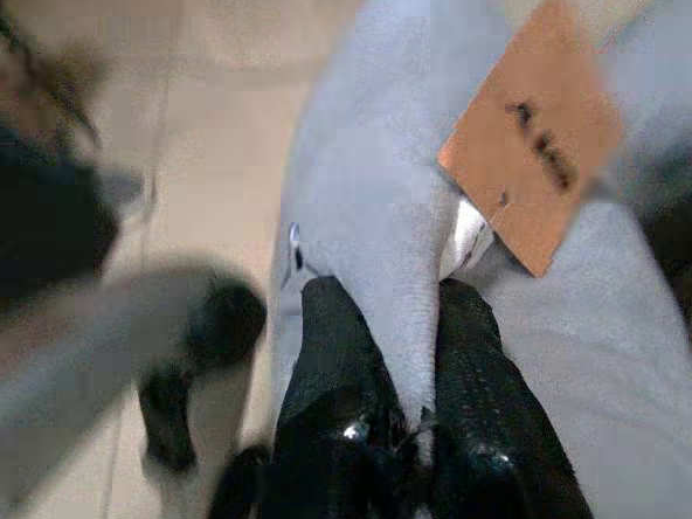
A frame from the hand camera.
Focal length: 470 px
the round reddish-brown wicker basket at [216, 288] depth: Not in the image.
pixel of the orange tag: [532, 178]
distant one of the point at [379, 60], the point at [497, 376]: The point at [379, 60].
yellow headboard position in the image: Yellow headboard not found.
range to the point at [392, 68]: 14.3 cm.
